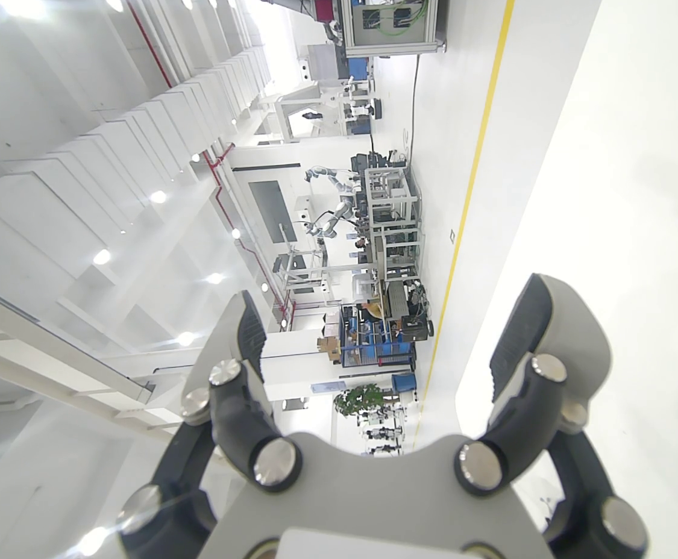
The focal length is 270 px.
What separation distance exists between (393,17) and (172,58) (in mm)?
6373

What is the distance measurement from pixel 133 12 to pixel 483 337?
29.060 ft

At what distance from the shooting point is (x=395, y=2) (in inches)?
87.72

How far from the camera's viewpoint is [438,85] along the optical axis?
8.601 ft

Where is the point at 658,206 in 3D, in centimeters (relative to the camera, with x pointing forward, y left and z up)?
(16.5, -24.1, 5.5)

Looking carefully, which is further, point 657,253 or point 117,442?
point 117,442

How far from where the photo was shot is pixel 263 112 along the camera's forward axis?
894.7 cm

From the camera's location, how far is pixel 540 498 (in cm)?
36.1

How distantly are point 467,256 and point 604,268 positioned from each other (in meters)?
2.263

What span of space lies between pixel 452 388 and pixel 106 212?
5500 millimetres

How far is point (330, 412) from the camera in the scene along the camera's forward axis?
31.079 ft

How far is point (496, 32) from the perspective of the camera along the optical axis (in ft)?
4.779

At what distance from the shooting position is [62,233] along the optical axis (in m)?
4.134

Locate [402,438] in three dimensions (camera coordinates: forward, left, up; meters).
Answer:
(8.684, -2.149, -5.236)

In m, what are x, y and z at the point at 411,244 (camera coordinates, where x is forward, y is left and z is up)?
(3.988, -1.147, 0.542)

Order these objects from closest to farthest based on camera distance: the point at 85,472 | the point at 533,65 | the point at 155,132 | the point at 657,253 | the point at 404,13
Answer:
the point at 657,253
the point at 533,65
the point at 404,13
the point at 155,132
the point at 85,472

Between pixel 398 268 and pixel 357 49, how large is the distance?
3.218m

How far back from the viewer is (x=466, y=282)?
2.360m

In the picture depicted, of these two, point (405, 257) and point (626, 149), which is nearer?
point (626, 149)

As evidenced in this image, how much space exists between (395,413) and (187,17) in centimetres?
1155.8

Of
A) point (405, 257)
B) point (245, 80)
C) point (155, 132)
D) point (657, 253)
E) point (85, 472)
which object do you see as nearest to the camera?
point (657, 253)

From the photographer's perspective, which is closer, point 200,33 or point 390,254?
point 390,254

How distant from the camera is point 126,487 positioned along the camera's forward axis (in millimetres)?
7298
